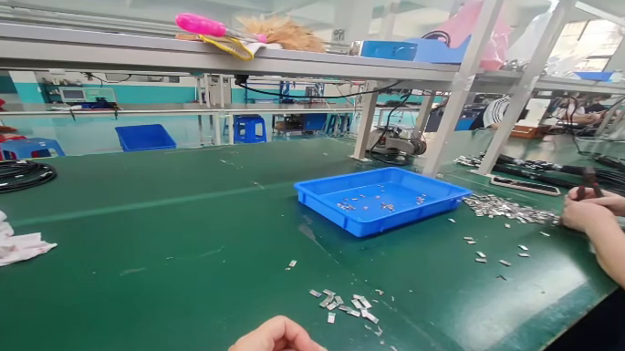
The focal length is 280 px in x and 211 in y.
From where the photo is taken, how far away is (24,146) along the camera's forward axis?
2.035 m

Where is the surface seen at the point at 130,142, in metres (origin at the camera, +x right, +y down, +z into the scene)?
(-1.860, -0.450, 2.732)

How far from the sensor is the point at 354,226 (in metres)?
0.560

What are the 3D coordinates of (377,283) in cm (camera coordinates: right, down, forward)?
(9.7, 22.0, 43.9)

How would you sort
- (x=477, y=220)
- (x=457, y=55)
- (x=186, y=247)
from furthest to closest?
(x=457, y=55)
(x=477, y=220)
(x=186, y=247)

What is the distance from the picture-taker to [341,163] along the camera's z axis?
1.173 meters

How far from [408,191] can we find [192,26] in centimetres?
72.7

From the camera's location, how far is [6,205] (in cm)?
57.4

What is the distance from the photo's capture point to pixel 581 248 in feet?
1.950

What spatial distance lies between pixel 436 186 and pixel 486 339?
1.743 ft

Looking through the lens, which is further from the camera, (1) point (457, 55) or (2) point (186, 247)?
(1) point (457, 55)

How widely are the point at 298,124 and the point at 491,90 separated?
170.56 inches

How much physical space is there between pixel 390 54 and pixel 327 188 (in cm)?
44.8

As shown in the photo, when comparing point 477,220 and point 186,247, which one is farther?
point 477,220

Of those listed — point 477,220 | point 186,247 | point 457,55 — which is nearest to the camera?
point 186,247

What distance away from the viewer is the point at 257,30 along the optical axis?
0.500m

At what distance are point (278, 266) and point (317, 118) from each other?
493.7cm

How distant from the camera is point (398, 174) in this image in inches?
35.18

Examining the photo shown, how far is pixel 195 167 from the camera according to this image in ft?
2.996

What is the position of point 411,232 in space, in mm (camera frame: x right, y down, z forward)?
(201, 157, 605)

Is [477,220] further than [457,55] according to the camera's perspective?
No

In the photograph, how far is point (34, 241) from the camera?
1.477 ft

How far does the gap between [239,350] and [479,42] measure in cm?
90.3
